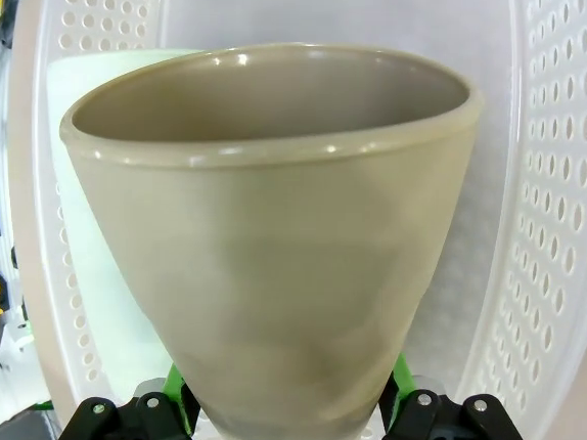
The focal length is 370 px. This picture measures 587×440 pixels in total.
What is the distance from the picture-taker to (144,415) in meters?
0.08

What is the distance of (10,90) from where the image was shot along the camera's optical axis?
278 mm

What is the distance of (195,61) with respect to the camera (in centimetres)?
10.3

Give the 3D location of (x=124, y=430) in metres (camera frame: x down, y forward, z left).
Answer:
(0.056, 0.082, 0.046)

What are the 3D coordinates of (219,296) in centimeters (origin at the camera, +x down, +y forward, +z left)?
(1.2, 5.9, 1.2)

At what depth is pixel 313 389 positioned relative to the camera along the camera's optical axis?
0.08m

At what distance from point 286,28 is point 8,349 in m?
0.65

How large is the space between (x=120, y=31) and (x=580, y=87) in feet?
0.73

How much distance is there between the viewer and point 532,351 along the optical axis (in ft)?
0.46

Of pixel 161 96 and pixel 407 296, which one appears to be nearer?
pixel 407 296

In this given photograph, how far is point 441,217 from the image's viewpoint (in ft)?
0.21

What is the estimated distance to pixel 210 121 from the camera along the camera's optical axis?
0.361ft

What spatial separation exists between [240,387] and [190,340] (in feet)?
0.06

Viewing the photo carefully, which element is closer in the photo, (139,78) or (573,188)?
(139,78)

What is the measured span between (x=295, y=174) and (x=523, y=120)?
0.13 meters

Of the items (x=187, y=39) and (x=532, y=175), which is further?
(x=187, y=39)

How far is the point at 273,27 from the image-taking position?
164mm
